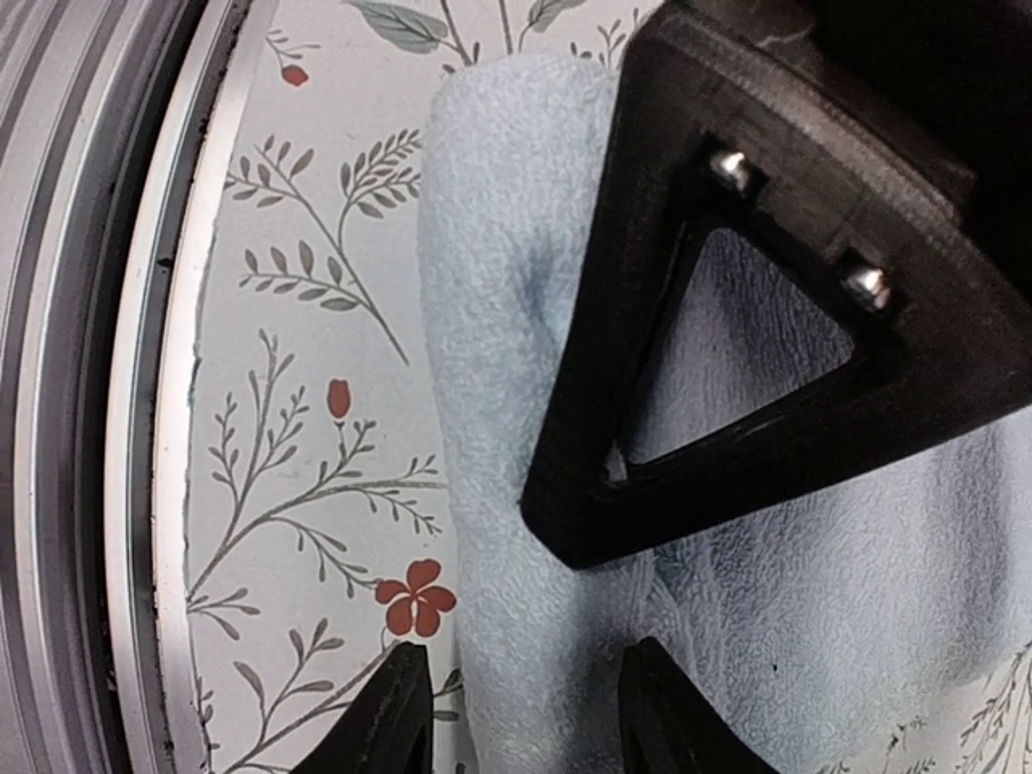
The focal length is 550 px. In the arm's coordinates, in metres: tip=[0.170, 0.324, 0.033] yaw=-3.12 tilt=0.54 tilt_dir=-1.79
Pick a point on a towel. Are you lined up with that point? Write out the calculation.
Towel: pixel (826, 611)
Spot straight below the gripper: (526, 664)
Error right in the picture: about 0.077 m
Error up in the picture: about -0.005 m (as if seen from straight overhead; perspective puts the point's pixel above the landing spot)
Picture right, in the arm's axes = (cos(yaw), sin(yaw)) = (cos(-3.12), sin(-3.12)) = (-1.000, -0.022)
Picture up, in the arm's axes = (-sin(yaw), cos(yaw)) = (0.022, -1.000)
Move = error right * picture right + error up * picture up = 0.077 * (-1.000, -0.022) + (-0.005) * (0.022, -1.000) = (-0.077, 0.003) m
Target = tip + move = (0.170, 0.324) + (-0.077, 0.003) = (0.093, 0.327) m
Length of the move = sqrt((-0.077)^2 + 0.003^2) = 0.077 m
Lined up (within 0.02 m)? 0.077 >= 0.02, so no
